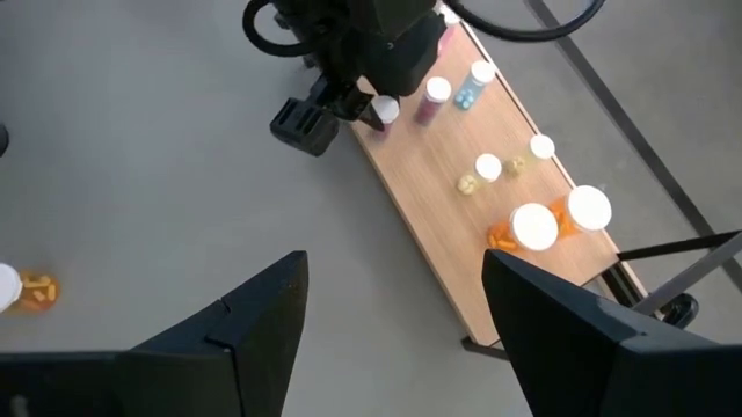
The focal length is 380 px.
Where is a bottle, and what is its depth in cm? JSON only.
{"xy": [526, 232], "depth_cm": 34.8}
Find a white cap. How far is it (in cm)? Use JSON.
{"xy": [588, 204], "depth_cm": 36.4}
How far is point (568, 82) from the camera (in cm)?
154.5
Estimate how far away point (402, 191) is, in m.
0.414
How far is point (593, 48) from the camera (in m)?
1.614
